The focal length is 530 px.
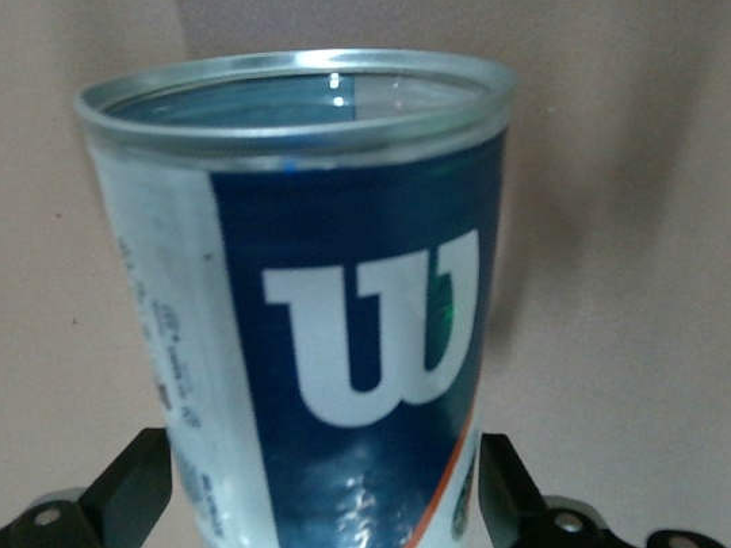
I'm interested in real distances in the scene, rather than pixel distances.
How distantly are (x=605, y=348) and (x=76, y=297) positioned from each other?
16.8 centimetres

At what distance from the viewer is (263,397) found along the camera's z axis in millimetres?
101

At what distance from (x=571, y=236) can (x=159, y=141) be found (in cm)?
11.0

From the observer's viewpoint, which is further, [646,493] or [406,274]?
[646,493]

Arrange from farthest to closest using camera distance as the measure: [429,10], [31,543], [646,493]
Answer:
[646,493] > [429,10] > [31,543]

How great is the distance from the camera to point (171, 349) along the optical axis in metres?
0.104

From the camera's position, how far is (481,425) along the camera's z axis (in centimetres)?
17.9

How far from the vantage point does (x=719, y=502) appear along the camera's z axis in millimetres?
197

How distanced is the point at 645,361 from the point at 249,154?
0.143 m

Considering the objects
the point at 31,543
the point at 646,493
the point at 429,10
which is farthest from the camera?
the point at 646,493

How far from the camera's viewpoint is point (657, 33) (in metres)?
0.119

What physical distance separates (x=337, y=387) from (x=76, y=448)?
0.155 m

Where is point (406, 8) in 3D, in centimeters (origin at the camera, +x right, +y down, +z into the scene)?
(1.0, -6.1, 11.9)

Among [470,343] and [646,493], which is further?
[646,493]

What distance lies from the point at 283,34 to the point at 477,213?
63 millimetres

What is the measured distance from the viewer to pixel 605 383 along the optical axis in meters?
0.172

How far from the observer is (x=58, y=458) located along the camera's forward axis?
20.6cm

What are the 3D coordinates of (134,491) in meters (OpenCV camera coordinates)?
(-0.056, 0.053, 0.127)

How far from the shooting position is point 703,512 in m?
0.200

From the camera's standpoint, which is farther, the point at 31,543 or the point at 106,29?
the point at 106,29

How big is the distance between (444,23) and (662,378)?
12.9 centimetres

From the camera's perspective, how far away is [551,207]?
0.142 meters

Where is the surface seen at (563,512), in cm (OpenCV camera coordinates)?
(4.1, 4.9, 10.8)
